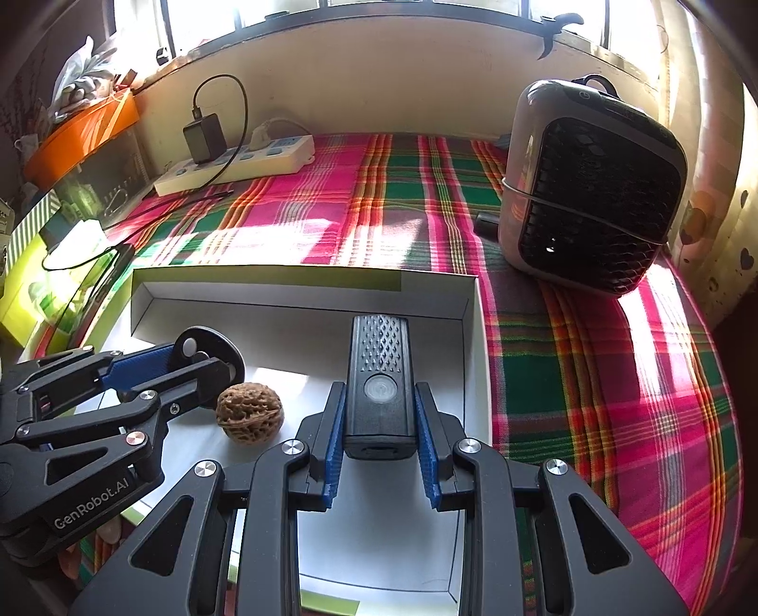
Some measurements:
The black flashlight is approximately 25 millimeters in width.
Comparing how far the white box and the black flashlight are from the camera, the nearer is the black flashlight.
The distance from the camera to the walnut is 111 millimeters.
